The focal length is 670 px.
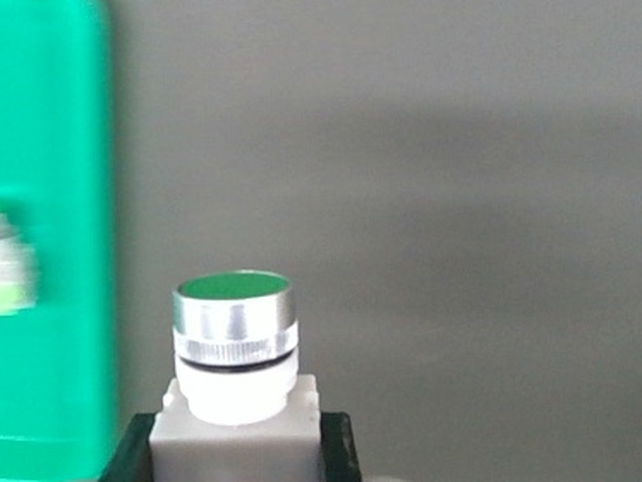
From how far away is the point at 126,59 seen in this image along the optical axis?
349mm

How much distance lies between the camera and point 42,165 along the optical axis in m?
0.37

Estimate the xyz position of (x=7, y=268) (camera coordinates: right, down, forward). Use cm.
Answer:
(-17.5, 1.5, 36.2)

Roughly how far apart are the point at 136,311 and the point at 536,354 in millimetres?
254

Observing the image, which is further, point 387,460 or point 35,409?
point 387,460

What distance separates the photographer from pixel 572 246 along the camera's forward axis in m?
0.40

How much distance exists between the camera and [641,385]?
1.460 ft

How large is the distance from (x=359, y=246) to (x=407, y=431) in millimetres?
139

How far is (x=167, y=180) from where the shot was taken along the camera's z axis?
0.38 metres

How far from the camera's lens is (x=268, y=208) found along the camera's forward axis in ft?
1.26

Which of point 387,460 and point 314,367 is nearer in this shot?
point 314,367

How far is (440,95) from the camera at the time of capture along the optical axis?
1.202 ft

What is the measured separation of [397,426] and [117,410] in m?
0.19

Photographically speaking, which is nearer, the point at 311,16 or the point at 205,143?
the point at 311,16

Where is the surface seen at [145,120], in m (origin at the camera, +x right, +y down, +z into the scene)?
(-0.098, -0.067, 0.362)

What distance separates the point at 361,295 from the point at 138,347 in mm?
144

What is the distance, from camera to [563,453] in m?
0.46
